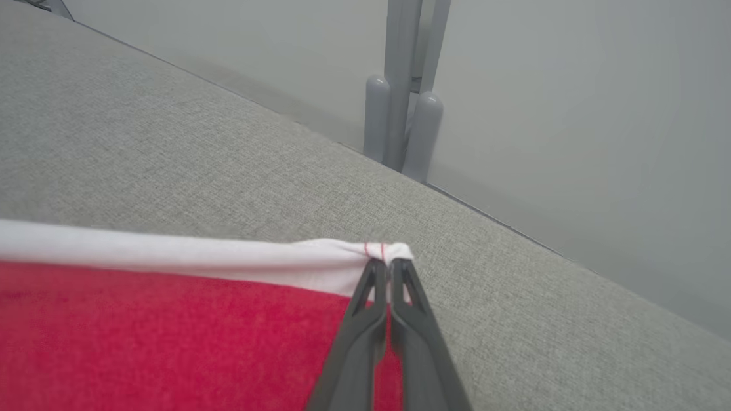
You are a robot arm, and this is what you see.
The z-distance from the camera to pixel (230, 152) is 205 mm.
Measured from the camera, pixel (177, 153) is 202 mm away.
The camera sees pixel (512, 297) at a depth of 143 mm.
Measured in 3D, the distance from pixel (256, 139) to pixel (177, 153) is 46 mm.
distance from pixel (90, 133) to pixel (216, 139) is roughly 79 mm
